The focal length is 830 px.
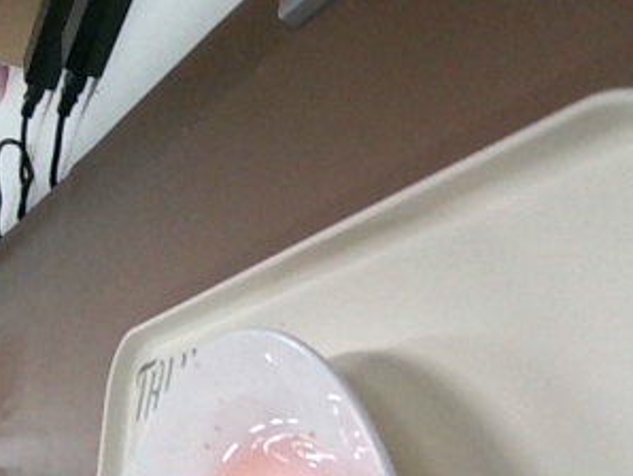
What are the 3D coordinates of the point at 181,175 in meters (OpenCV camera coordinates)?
(-0.072, -0.033, 0.463)

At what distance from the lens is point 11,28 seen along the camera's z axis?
2.919 feet

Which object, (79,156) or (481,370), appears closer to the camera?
(481,370)

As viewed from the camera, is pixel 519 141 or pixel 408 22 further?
pixel 408 22

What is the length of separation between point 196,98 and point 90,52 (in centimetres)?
24.7

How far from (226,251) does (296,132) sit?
0.072 meters

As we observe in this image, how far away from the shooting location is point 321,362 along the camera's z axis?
0.226 m

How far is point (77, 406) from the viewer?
55.3 centimetres

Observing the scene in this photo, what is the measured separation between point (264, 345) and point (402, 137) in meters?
0.083

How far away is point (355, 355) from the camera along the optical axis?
27.0cm

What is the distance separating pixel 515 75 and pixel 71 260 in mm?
476

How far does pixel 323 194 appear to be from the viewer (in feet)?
1.044

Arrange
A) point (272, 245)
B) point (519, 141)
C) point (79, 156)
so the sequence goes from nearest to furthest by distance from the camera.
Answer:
point (519, 141), point (272, 245), point (79, 156)

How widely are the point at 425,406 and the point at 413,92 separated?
0.108 m

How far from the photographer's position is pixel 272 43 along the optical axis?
39.0 cm

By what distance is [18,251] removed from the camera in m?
0.837

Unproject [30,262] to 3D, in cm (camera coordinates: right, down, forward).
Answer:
(-25.6, 2.4, 77.7)

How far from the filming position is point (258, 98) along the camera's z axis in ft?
1.288

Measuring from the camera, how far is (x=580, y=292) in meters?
0.191

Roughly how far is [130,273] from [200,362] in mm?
227

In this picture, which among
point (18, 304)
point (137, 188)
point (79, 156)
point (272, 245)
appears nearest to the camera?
point (272, 245)

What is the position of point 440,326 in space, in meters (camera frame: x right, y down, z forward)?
(0.036, 0.026, 0.235)

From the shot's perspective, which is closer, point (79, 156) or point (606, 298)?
point (606, 298)
